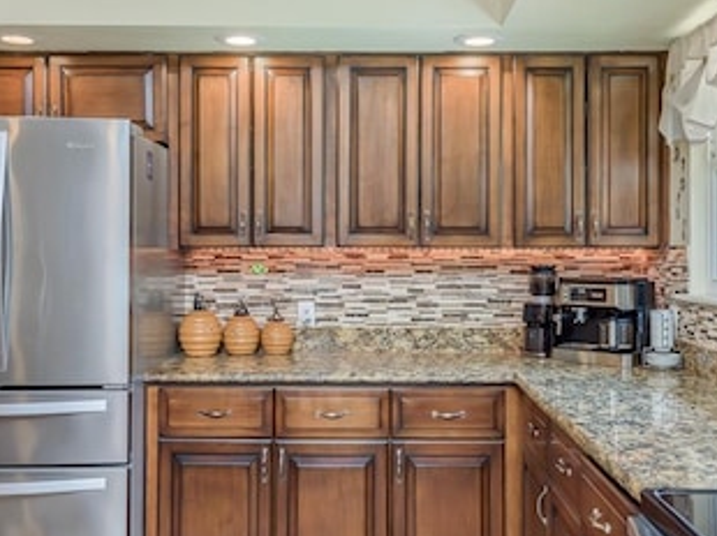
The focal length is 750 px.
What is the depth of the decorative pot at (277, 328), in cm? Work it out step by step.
Opposite edges: (277, 308), (277, 356)
Physical size ≈ 20.4 cm
Size in the image = 356 - 308 = 48 px
Distance = focal length * physical size / size in the image = 750 * 20.4 / 48 = 318.7 cm
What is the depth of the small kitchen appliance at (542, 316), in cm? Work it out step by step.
Opposite edges: (541, 264), (538, 356)
Physical size ≈ 38.1 cm
Size in the image = sqrt((541 - 538)^2 + (356 - 264)^2) = 92 px
Distance = focal length * physical size / size in the image = 750 * 38.1 / 92 = 310.6 cm
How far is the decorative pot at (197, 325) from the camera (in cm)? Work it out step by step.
Opposite edges: (197, 292), (197, 358)
Physical size ≈ 27.2 cm
Size in the image = 358 - 292 = 66 px
Distance = focal length * physical size / size in the image = 750 * 27.2 / 66 = 309.1 cm
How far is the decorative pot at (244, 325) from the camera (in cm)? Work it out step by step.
Opposite edges: (241, 303), (241, 356)
Physical size ≈ 22.3 cm
Size in the image = 356 - 303 = 53 px
Distance = focal length * physical size / size in the image = 750 * 22.3 / 53 = 315.6 cm
